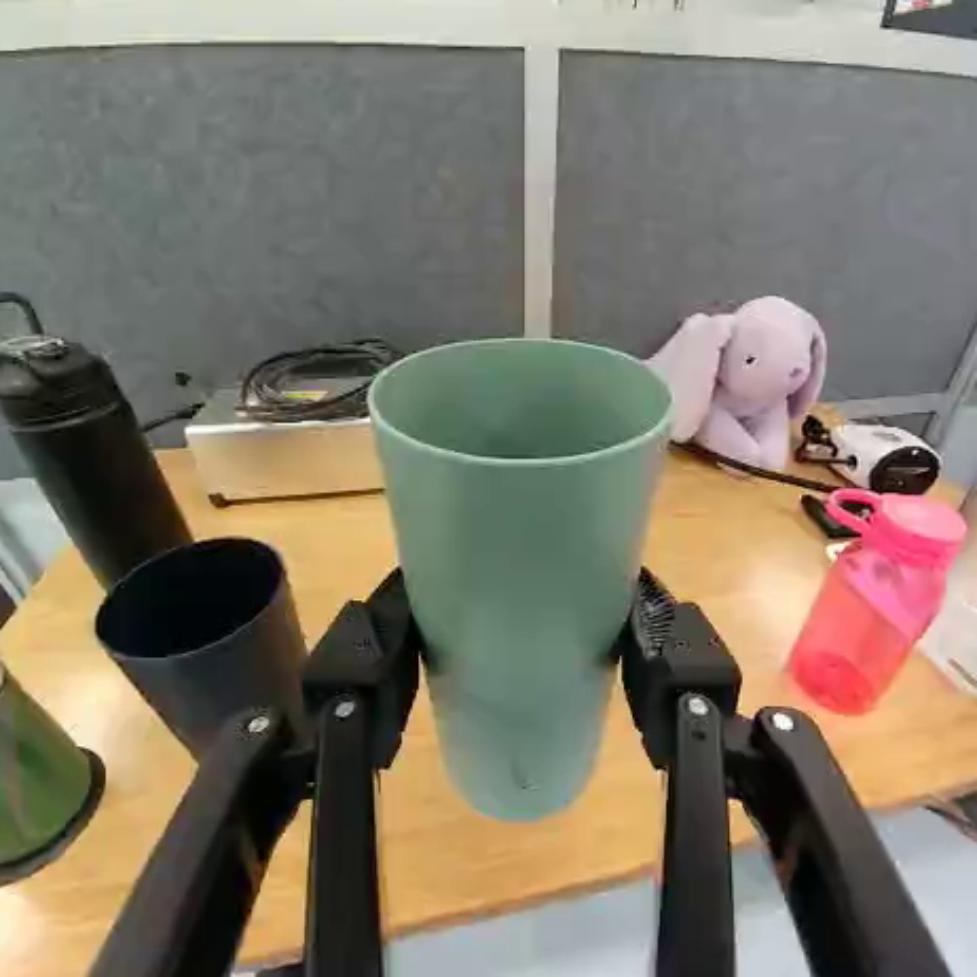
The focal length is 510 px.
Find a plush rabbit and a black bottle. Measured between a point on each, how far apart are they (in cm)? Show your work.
Plush rabbit: at (751, 383), depth ≈ 60.5 cm
Black bottle: at (94, 451), depth ≈ 34.2 cm
Offset in the image plane ≈ 57.6 cm
Depth offset = 60.5 - 34.2 = 26.3 cm
Straight-line distance = √(offset in the image plane² + depth offset²) = √(57.6² + 26.3²) = 63.3 cm
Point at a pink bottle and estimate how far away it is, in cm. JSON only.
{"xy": [876, 599], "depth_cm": 33.3}
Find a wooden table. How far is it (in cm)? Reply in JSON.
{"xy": [785, 756], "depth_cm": 11.0}
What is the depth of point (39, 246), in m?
0.583
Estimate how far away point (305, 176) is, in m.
0.601
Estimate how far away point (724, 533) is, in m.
0.567
